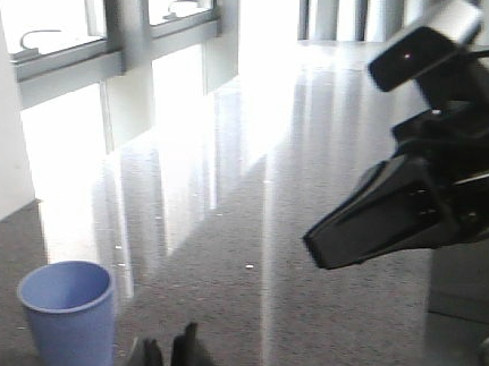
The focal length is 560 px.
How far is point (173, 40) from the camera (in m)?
2.244
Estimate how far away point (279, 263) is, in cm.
71.6
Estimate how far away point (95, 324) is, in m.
0.462
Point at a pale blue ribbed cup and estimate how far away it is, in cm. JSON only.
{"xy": [66, 297], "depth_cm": 51.8}
